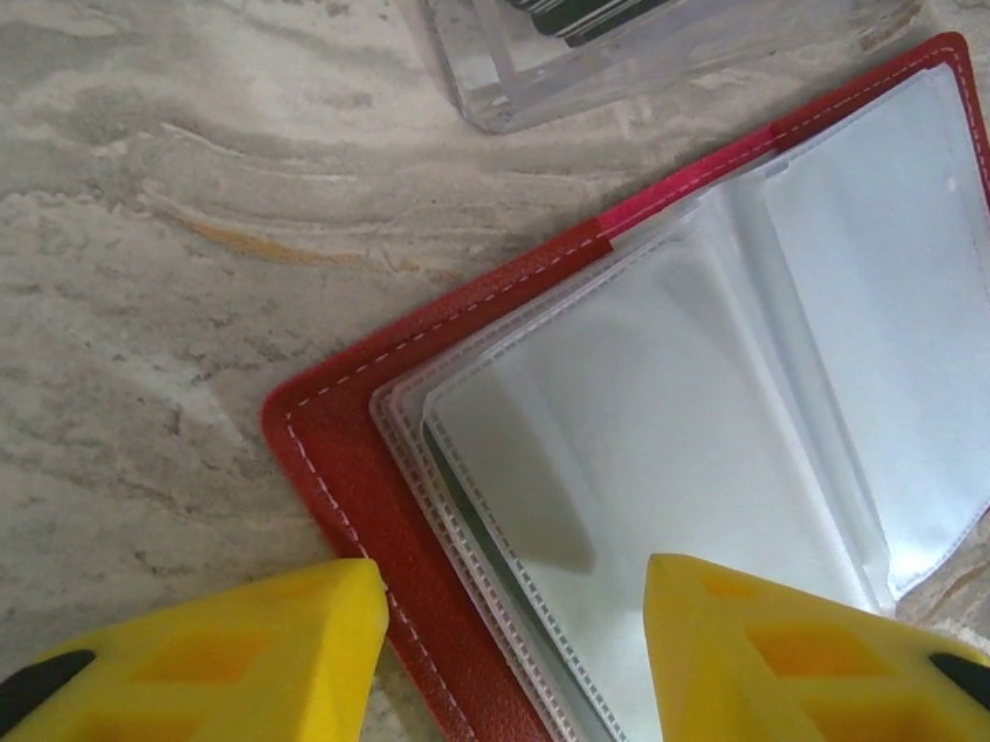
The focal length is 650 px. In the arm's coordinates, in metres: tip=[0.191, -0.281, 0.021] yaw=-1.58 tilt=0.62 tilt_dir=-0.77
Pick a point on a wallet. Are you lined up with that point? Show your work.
Wallet: at (361, 476)
Where the gripper would land, going straight down: (493, 578)
Gap right in the image: about -0.019 m
Gap up in the image: about 0.017 m
Image right, in the arm's axes = (cos(yaw), sin(yaw)) = (cos(-1.58), sin(-1.58)) = (-0.009, -1.000)
Image up, in the arm's axes = (-sin(yaw), cos(yaw)) = (1.000, -0.009)
Move = gap right * image right + gap up * image up = -0.019 * (-0.009, -1.000) + 0.017 * (1.000, -0.009) = (0.017, 0.019) m
Target = tip + move = (0.191, -0.281) + (0.017, 0.019) = (0.208, -0.262) m
Distance to move = sqrt(0.017^2 + 0.019^2) = 0.025 m
Lined up (within 0.02 m)? 0.025 >= 0.02, so no
